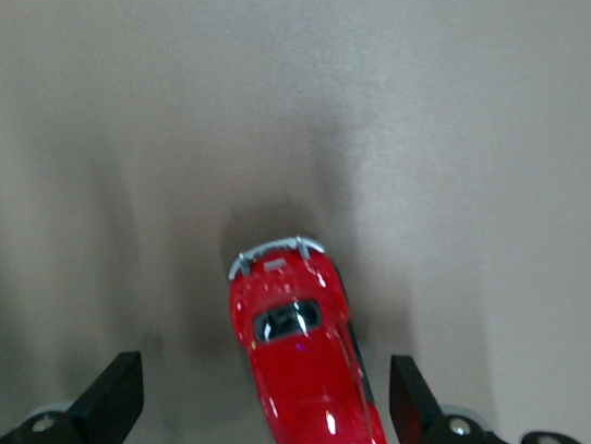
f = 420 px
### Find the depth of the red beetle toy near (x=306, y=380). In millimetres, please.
151 mm

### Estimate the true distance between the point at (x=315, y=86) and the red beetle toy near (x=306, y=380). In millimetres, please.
114 mm

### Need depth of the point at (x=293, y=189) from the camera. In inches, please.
7.0 in

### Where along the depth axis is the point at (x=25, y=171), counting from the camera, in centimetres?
17.4 cm

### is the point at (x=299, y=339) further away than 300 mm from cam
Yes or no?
no

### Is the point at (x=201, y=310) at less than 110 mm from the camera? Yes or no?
no

